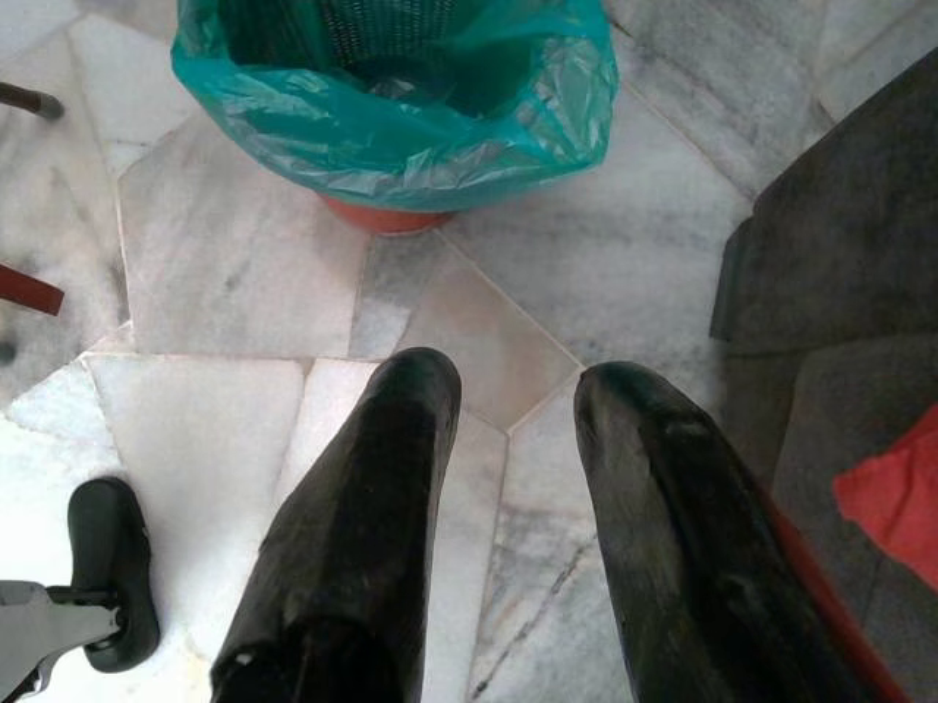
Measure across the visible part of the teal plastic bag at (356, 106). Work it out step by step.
Physical size ≈ 27.2 cm
Endpoints: (202, 106), (611, 106)
Apparent size = 611 − 202 = 409 px
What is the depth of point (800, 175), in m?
0.544
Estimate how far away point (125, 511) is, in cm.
60.3
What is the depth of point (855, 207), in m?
0.453
